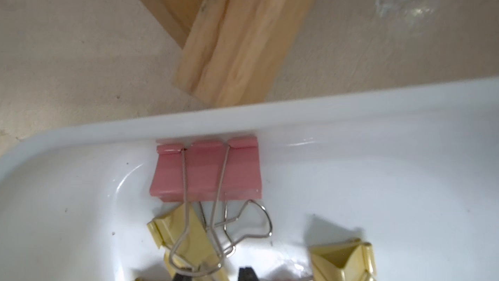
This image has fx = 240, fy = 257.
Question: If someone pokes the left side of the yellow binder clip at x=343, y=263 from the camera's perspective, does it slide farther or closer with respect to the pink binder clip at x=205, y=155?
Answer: farther

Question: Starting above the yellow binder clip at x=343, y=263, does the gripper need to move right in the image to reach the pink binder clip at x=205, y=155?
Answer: no

